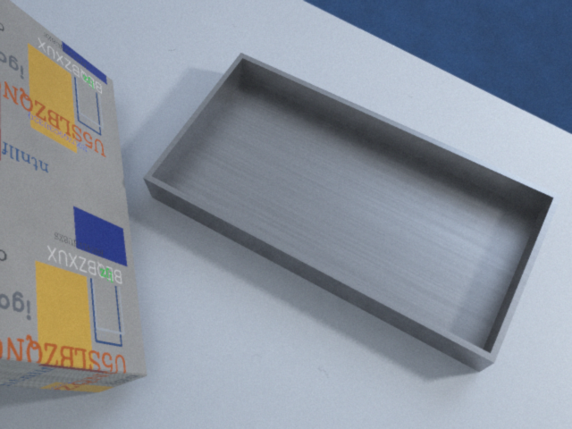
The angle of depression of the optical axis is 64°.
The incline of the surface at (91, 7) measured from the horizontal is 0°.
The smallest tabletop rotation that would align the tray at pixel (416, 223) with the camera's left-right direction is 30°.
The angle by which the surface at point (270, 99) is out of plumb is 90°.
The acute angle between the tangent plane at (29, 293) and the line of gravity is 24°.
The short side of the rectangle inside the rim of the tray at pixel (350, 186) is 0.08 metres.
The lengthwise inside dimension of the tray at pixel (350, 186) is 0.17 metres.
